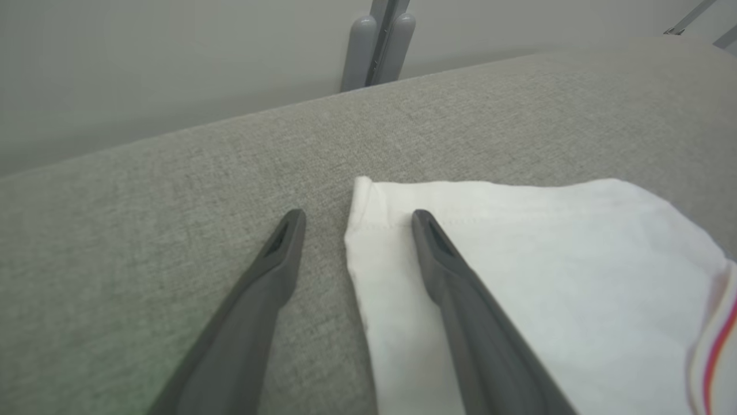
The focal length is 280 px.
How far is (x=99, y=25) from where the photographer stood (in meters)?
0.242

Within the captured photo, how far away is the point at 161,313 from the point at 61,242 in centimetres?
4.4

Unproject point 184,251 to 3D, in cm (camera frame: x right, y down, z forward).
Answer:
(-6.3, 1.8, 9.5)

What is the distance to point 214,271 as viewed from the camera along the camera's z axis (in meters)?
0.093

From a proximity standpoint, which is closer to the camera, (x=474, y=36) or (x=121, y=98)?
(x=121, y=98)

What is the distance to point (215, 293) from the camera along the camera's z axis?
89mm

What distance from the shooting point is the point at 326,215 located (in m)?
0.108

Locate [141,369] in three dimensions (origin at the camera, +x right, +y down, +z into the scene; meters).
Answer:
(-0.064, 0.048, 0.076)

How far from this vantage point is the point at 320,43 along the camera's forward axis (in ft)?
1.258

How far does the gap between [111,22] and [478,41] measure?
50.6 cm

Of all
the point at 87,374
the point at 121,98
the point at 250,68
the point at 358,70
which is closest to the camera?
the point at 87,374

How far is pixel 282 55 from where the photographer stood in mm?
368

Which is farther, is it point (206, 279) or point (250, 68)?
point (250, 68)

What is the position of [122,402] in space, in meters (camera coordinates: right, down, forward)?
(-0.066, 0.055, 0.071)

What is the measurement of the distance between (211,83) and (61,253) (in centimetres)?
31.1

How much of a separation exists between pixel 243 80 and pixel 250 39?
0.170ft

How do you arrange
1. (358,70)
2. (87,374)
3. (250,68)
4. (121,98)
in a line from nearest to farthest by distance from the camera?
(87,374) → (121,98) → (250,68) → (358,70)

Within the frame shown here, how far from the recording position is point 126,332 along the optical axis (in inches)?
3.12

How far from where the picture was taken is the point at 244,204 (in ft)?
0.349

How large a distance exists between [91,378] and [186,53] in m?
0.329

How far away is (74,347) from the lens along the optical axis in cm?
7.5
